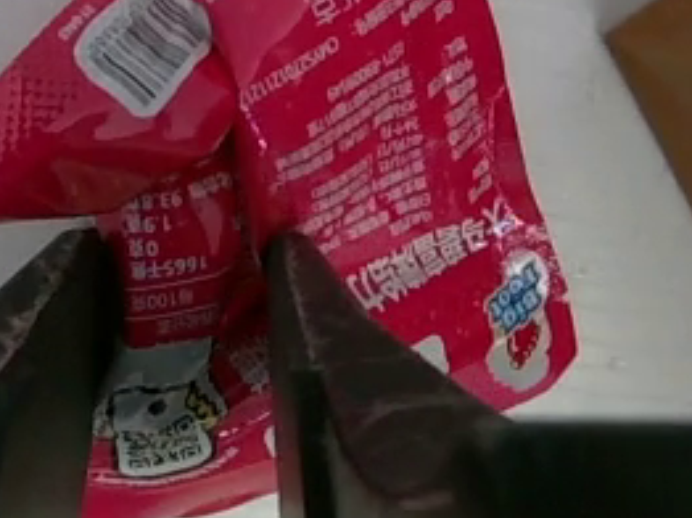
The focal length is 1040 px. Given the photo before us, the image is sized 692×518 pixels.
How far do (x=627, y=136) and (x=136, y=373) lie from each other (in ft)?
0.275

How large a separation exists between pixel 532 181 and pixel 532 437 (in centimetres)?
12.7

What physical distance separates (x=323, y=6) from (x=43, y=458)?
0.065 metres

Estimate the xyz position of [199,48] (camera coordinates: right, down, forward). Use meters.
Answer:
(-0.019, -0.027, 0.129)

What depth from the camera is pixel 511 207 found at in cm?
15.4

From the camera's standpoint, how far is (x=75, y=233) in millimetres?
138

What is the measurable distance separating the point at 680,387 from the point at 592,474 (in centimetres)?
16.1

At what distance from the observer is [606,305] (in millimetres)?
178

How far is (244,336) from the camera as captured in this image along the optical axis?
149mm

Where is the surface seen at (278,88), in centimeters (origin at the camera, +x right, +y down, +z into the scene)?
(-0.9, -2.2, 13.3)

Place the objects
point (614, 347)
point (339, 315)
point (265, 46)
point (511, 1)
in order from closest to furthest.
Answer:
point (339, 315)
point (265, 46)
point (511, 1)
point (614, 347)

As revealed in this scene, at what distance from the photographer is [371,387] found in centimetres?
9.1

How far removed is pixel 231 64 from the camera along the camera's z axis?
13.0 centimetres

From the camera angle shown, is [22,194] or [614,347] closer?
[22,194]

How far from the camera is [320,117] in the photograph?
13.7cm

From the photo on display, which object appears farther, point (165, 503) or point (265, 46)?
point (165, 503)

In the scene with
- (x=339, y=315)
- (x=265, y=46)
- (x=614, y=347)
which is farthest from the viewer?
(x=614, y=347)

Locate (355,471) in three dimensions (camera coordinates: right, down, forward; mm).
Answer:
(0, 14, 71)

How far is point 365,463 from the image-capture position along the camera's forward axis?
0.234ft

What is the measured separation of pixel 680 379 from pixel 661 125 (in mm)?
49

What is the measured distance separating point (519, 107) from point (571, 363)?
40 millimetres

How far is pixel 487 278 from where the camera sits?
0.510 ft

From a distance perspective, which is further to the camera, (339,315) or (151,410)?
(151,410)
